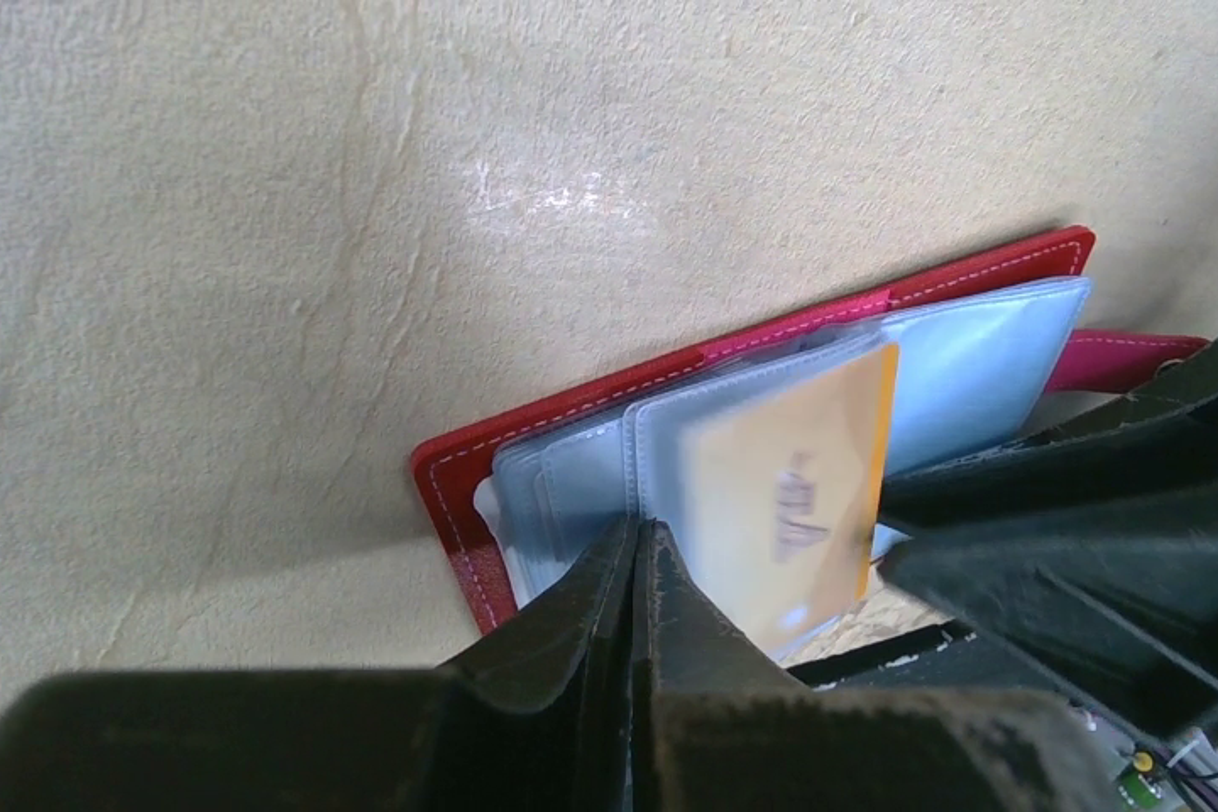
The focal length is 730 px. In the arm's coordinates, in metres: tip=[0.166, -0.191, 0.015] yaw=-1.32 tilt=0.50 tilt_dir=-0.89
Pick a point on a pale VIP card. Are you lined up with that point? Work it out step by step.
Pale VIP card: pixel (782, 460)
Spot straight below the gripper: (613, 494)
Error right in the image ≈ 0.034 m
Error up in the image ≈ 0.005 m
Image right, in the arm's axes = (cos(yaw), sin(yaw)) = (cos(-1.32), sin(-1.32)) = (0.248, -0.969)
Image up, in the arm's axes = (-sin(yaw), cos(yaw)) = (0.969, 0.248)
Move = error right * image right + error up * image up = 0.034 * (0.248, -0.969) + 0.005 * (0.969, 0.248) = (0.013, -0.032) m
New position = tip + move = (0.166, -0.191) + (0.013, -0.032) = (0.179, -0.223) m
Length of the move = sqrt(0.013^2 + (-0.032)^2) = 0.035 m
Lined up (within 0.02 m)? 0.035 >= 0.02, so no
